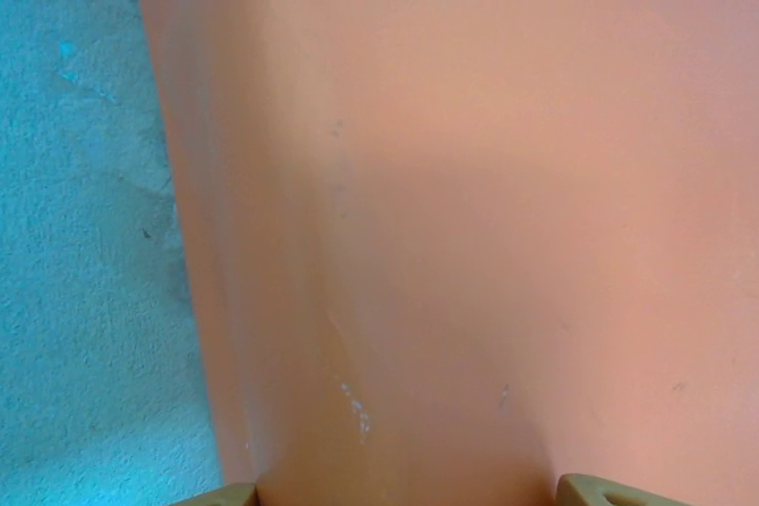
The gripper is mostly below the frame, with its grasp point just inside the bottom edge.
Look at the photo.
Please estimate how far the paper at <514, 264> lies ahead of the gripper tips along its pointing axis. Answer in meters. 0.010
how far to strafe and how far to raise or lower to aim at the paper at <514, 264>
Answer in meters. right by 0.017, up by 0.042
